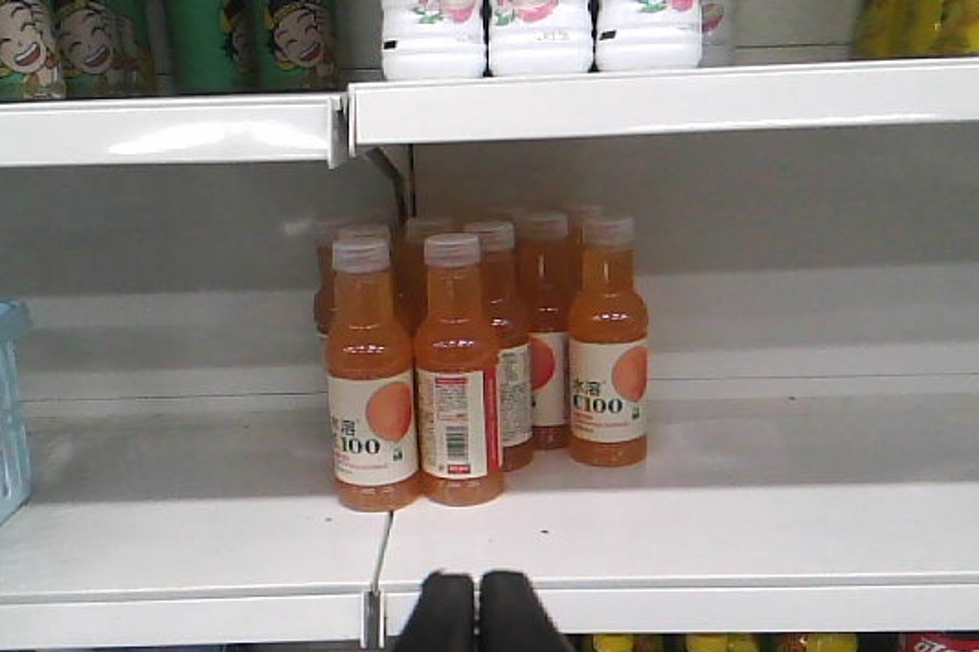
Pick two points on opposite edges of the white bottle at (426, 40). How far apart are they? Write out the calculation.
Actual size ≈ 6.0 cm
Opposite edges: (382, 40), (483, 40)
Size in pixels = 483 - 382 = 101 px
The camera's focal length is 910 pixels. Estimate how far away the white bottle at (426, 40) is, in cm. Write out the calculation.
Distance from the camera = focal length × actual size / size in pixels = 910 × 6.0 / 101 = 54.1 cm
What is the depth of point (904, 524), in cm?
62.8
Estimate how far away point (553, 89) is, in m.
0.46
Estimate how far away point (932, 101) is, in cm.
45.5
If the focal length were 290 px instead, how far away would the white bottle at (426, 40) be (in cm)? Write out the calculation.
Distance from the camera = focal length × actual size / size in pixels = 290 × 6.0 / 101 = 17.2 cm
